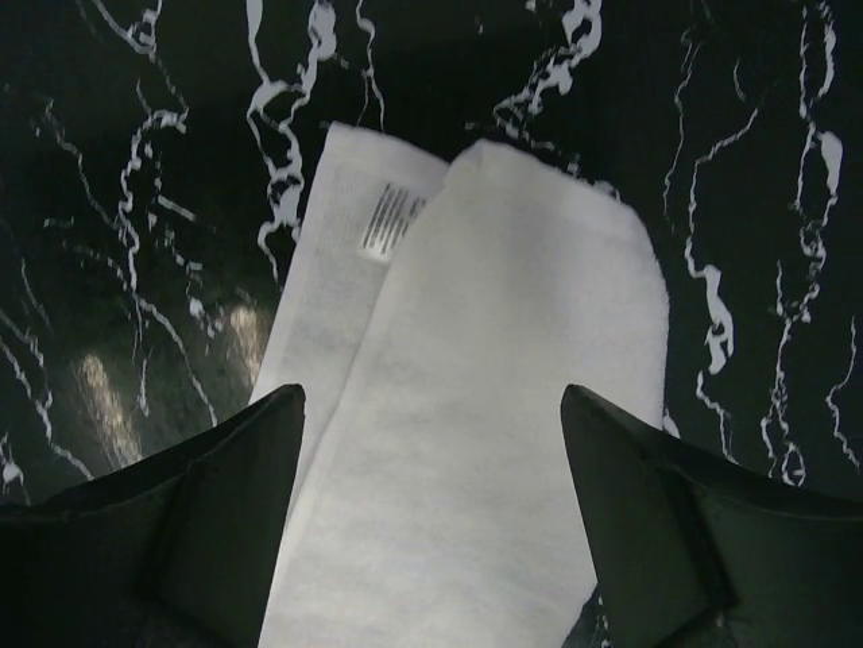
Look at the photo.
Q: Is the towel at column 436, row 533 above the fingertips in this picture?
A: no
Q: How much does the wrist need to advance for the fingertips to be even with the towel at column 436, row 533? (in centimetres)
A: 1.3
